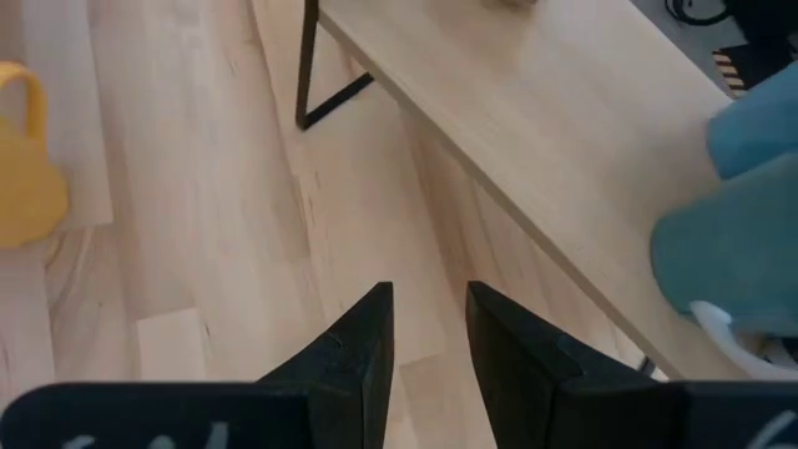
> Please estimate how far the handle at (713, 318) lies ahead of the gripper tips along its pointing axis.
about 7.9 centimetres
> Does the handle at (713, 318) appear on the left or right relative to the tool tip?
right
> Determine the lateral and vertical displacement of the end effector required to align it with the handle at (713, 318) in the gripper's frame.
15.2 centimetres right; 6.0 centimetres down
